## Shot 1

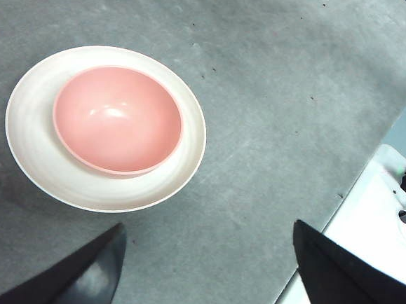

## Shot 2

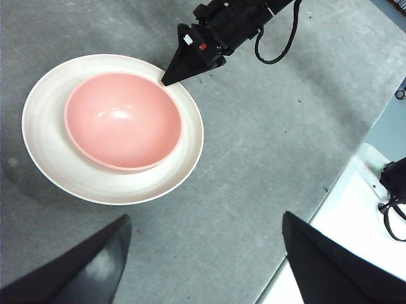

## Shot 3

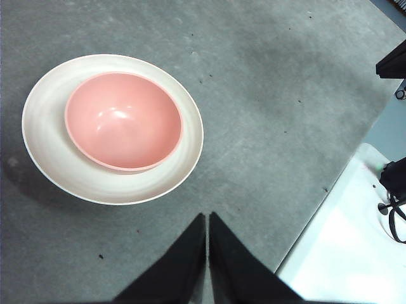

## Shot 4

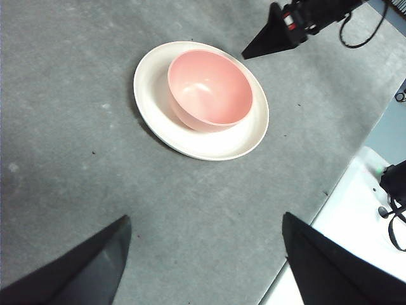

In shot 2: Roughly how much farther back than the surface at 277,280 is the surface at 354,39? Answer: 33.3 centimeters
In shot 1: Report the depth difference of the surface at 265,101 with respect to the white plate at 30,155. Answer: 18.3 centimeters
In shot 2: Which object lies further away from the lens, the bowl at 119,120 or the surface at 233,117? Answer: the surface at 233,117
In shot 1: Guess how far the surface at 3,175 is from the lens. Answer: 30.6 centimeters
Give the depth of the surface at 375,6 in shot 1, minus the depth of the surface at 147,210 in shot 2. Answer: 39.0 centimeters
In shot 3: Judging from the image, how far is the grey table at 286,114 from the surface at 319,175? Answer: 11.3 centimeters
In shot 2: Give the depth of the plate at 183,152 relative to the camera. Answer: 35.2 centimeters
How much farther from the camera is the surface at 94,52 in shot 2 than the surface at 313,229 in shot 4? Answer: 29.6 centimeters
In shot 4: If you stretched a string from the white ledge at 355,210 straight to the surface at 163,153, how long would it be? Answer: 30.2 centimeters
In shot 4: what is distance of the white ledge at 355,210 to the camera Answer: 43.9 centimeters
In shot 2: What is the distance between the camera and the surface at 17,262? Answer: 26.4 centimeters
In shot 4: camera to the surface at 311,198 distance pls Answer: 42.3 centimeters
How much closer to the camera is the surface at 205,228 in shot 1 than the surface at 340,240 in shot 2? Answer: 5.4 centimeters
